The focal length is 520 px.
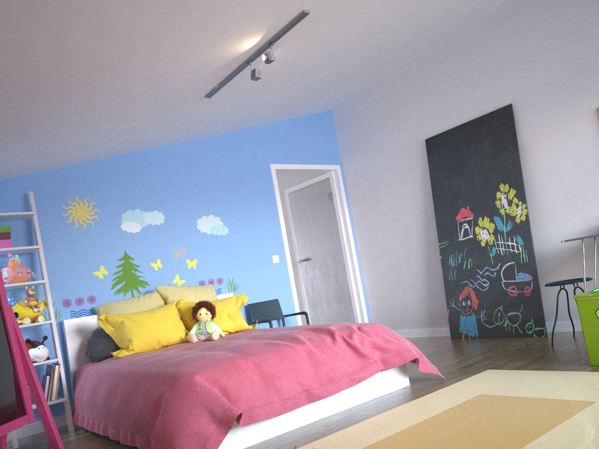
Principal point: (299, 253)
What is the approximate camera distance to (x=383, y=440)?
2.31m

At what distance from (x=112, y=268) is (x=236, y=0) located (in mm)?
2737

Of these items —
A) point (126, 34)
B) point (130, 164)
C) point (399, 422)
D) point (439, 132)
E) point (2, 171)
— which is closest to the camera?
point (126, 34)

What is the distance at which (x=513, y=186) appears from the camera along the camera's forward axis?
14.8ft

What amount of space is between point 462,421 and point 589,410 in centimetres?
53

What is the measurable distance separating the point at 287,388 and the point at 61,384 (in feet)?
6.69

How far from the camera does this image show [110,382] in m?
3.24

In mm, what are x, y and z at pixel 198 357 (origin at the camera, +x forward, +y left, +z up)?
(2822, 553, -570)

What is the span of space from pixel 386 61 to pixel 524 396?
3374 millimetres

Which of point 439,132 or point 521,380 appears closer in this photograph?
point 521,380

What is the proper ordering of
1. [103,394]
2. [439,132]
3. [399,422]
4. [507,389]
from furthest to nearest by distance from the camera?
[439,132] → [103,394] → [507,389] → [399,422]

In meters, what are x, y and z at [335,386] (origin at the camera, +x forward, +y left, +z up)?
(2.87, -0.20, -0.74)

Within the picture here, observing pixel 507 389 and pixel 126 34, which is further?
pixel 507 389

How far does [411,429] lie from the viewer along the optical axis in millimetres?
2398

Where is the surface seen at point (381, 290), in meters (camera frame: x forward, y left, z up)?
(5.98, -0.95, -0.43)

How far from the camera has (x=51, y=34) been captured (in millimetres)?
2139

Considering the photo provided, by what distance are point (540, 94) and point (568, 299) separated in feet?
5.67

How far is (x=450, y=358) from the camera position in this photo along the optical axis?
4.06 m

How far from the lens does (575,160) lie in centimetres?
418

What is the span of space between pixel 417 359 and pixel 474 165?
2350 mm

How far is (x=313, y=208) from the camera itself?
21.6 feet

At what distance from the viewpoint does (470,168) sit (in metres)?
4.85

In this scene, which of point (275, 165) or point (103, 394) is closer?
point (103, 394)
